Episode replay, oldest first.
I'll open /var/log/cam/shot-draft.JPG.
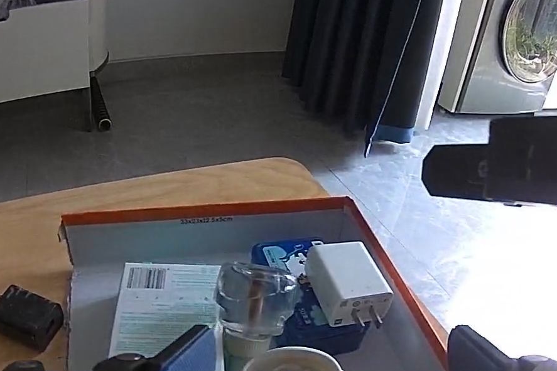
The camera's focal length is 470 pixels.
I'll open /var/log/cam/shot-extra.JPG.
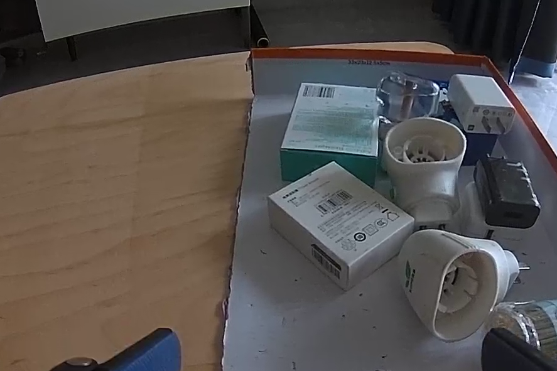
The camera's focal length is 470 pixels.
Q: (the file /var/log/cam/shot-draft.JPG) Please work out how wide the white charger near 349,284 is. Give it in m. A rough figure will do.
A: For the white charger near 349,284, the width is 0.04m.
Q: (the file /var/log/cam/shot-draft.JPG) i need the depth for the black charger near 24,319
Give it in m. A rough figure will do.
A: From the look of it, the black charger near 24,319 is 0.25m from the camera.
